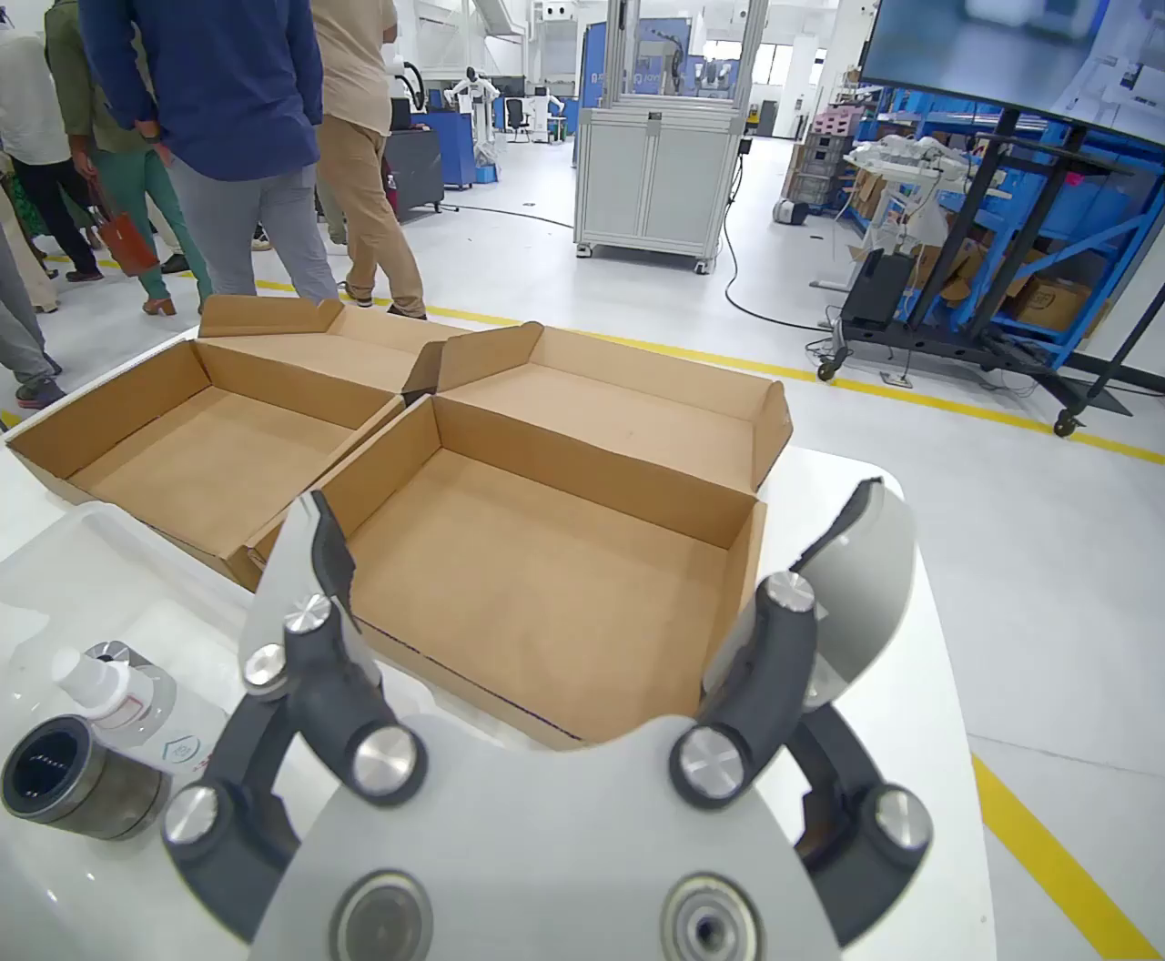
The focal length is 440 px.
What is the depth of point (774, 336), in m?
2.09
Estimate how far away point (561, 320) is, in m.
2.17
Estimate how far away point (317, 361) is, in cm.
49.5
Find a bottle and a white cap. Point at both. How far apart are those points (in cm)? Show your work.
Bottle: at (139, 712), depth ≈ 19.1 cm
White cap: at (98, 685), depth ≈ 17.6 cm
Difference in the image plane ≈ 2.0 cm
Depth difference = 19.1 − 17.6 = 1.5 cm
Distance = √(difference in the image plane² + depth difference²) = √(2.0² + 1.5²) = 2.5 cm
